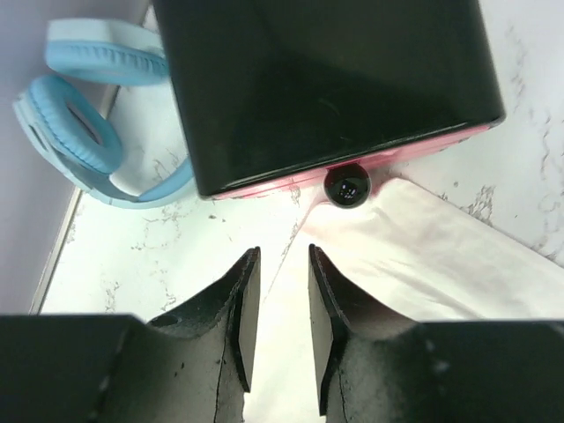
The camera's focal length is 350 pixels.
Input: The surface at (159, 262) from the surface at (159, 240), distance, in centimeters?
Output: About 2.7 centimeters
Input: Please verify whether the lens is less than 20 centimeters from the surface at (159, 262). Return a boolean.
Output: False
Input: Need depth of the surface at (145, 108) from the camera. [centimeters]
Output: About 41.3 centimeters
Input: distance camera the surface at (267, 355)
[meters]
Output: About 0.404 meters
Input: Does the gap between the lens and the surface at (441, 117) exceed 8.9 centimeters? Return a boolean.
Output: True
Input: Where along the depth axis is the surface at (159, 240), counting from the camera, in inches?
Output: About 16.6 inches
